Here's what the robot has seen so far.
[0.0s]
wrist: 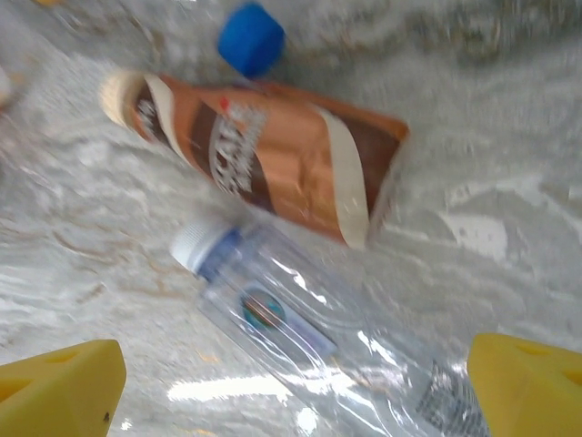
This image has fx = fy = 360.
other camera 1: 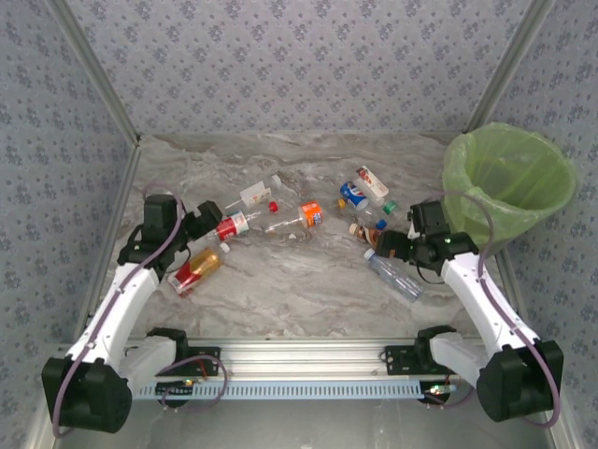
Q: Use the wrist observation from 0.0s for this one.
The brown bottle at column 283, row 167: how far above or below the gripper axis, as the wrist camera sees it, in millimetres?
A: Shift 30mm up to line up.
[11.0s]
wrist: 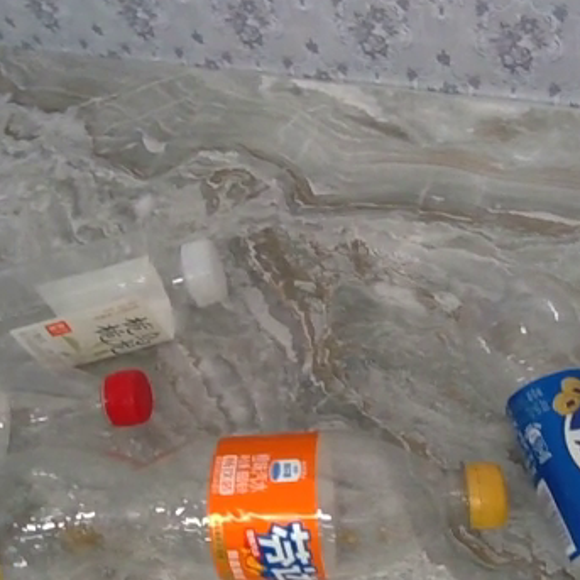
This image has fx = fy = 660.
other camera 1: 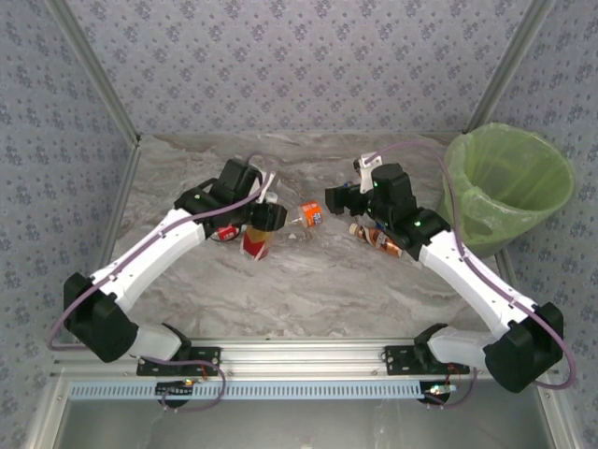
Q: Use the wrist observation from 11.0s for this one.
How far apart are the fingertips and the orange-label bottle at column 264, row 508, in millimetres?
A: Around 201mm to the orange-label bottle at column 264, row 508.
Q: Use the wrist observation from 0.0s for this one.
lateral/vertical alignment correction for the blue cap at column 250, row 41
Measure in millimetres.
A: About 20mm to the left and 76mm up.
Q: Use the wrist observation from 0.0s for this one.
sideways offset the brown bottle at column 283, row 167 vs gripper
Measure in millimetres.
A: Around 4mm to the left.
